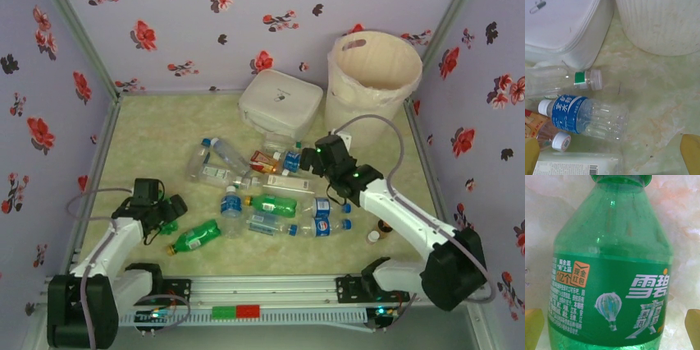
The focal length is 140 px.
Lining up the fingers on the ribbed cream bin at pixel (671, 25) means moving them 9.3 cm right and 6.8 cm up.
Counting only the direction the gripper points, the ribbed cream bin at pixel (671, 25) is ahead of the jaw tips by 15.7 cm.
